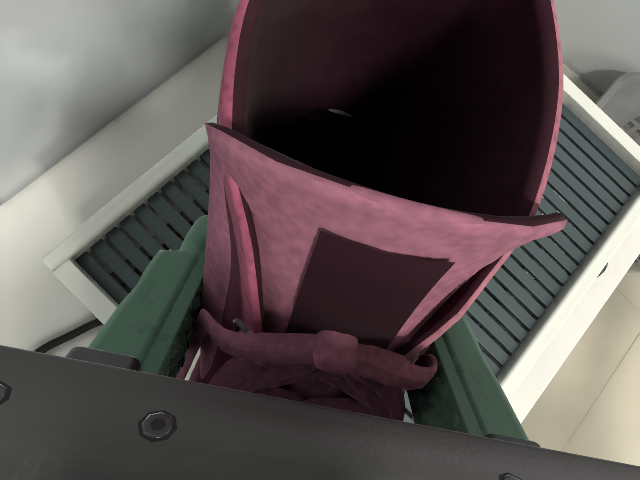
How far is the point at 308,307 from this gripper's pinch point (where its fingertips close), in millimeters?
71

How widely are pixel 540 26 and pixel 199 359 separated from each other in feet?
0.41

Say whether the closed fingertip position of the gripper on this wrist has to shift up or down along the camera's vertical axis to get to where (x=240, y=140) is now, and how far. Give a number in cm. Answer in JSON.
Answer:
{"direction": "up", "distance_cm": 2.3}

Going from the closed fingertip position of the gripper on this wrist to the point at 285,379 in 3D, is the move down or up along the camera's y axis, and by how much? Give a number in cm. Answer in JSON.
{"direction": "down", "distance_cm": 2.2}

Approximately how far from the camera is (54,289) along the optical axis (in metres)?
0.34

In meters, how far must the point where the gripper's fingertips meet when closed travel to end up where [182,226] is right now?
0.16

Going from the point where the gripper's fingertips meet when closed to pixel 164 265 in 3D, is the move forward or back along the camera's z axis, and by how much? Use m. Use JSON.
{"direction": "back", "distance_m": 0.044}

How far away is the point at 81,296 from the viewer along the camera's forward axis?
0.26 meters

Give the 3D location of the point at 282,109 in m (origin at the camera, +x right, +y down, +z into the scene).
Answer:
(-0.014, -0.049, 0.159)

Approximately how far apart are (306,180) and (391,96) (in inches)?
5.02

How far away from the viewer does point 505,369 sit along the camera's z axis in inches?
11.67

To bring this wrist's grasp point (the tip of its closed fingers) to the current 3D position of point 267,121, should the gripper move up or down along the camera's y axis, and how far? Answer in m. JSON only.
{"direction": "up", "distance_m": 0.048}

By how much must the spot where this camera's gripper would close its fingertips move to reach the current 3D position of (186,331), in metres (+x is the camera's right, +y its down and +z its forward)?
(-0.029, 0.013, -0.051)

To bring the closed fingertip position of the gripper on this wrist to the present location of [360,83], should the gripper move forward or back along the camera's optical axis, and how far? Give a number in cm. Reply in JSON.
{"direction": "forward", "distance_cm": 2.2}

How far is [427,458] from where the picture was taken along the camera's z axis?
2.41 inches

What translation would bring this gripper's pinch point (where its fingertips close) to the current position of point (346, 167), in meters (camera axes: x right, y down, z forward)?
(0.015, -0.041, 0.039)

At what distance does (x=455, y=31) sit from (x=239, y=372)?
10.9 cm

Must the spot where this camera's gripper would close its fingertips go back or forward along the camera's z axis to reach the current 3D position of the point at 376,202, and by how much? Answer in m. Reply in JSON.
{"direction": "back", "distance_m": 0.098}

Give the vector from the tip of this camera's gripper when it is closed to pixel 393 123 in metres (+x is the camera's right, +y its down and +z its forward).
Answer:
(0.034, -0.057, 0.024)

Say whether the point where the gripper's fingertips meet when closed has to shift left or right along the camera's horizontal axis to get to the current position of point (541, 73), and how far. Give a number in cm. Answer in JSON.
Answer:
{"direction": "right", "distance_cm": 5.0}
